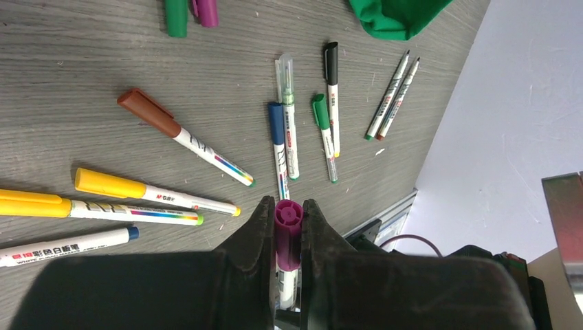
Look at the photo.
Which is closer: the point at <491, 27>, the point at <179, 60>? the point at <179, 60>
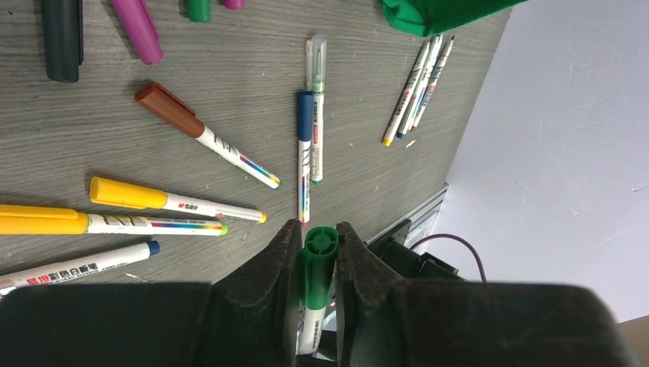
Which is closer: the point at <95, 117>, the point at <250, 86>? the point at <95, 117>
